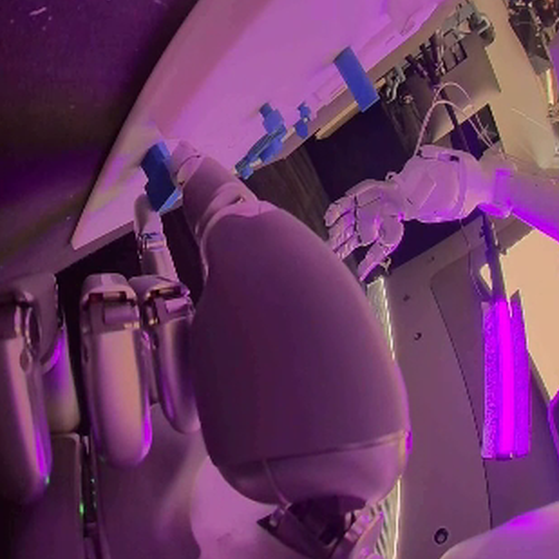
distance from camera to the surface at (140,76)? 66 millimetres.
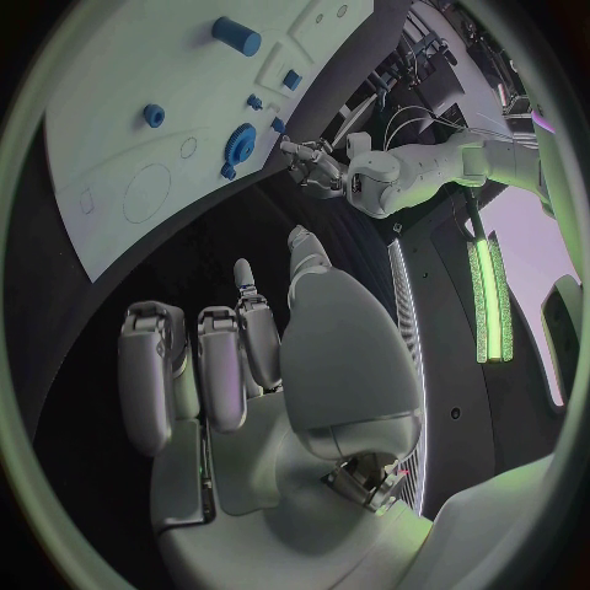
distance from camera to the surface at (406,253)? 2250 millimetres.
